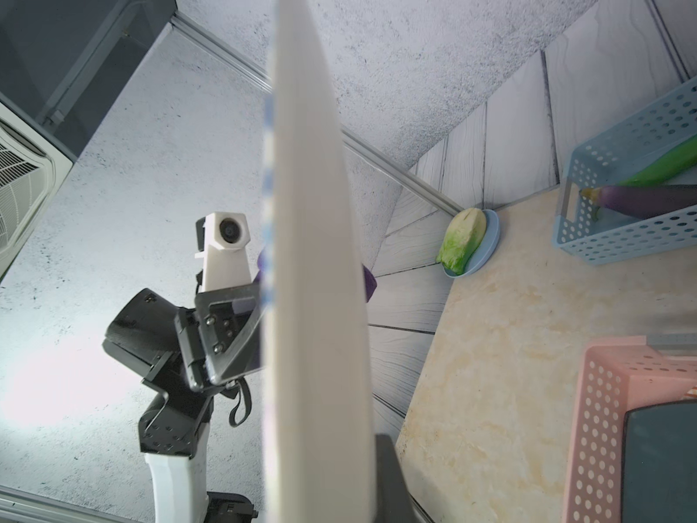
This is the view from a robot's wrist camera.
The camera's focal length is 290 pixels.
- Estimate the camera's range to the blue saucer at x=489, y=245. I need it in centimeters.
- around 73.1 cm
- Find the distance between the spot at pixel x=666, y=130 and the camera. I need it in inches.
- around 18.6 in
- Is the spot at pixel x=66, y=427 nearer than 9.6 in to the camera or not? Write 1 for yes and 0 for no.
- 0
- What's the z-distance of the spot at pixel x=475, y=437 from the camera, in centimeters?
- around 54.1 cm
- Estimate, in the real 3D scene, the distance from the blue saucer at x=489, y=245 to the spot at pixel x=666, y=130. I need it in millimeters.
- around 334 mm
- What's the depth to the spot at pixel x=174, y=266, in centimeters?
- around 64.4 cm
